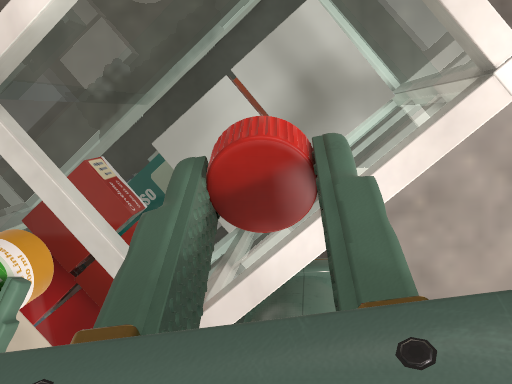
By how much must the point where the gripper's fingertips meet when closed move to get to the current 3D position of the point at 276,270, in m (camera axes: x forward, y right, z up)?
(0.413, 0.022, -0.101)

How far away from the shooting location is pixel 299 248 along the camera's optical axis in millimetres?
557

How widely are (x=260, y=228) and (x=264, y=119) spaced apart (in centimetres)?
3.4

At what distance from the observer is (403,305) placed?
0.064 m

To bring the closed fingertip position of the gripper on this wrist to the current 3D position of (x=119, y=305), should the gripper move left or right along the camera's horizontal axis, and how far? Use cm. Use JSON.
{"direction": "left", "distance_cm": 3.0}

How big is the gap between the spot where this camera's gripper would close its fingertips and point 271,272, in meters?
0.427

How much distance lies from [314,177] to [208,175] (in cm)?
3.1

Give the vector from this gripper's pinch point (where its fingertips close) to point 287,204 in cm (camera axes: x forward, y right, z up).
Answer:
(-1.0, 0.7, -1.0)

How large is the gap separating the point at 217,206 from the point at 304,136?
3.5cm

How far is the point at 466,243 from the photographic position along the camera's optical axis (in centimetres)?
143.4

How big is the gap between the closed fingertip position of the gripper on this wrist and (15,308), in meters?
0.267

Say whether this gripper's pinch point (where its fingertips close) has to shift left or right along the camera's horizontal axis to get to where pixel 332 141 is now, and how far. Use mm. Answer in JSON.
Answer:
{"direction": "right", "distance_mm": 20}

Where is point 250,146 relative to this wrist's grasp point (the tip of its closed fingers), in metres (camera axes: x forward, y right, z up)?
(-0.020, -0.004, 0.007)

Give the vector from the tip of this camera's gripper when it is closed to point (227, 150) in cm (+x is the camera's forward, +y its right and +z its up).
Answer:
(-1.9, -1.1, 0.5)

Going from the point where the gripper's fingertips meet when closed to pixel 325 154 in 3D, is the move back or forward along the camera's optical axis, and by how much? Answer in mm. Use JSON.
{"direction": "back", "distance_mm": 20}

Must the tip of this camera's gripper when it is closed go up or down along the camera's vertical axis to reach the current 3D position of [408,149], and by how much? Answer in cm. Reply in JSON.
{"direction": "up", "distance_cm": 4.1}

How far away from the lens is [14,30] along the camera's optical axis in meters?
0.554

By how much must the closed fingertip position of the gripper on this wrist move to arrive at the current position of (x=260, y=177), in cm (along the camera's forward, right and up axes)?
(-1.5, -0.1, -0.2)

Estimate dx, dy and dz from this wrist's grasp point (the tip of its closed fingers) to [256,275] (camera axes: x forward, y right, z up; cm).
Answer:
(41.7, -0.2, -10.8)

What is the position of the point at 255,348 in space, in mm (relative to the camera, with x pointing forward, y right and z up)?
(63, 0, -21)
